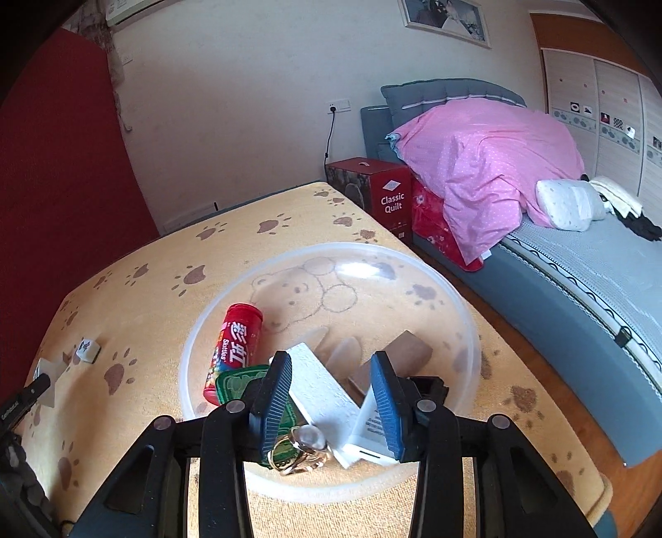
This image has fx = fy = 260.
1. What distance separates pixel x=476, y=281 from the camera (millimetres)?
1087 mm from the camera.
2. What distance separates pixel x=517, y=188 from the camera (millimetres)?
756 mm from the camera.
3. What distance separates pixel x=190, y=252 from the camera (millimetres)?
377 mm from the camera.
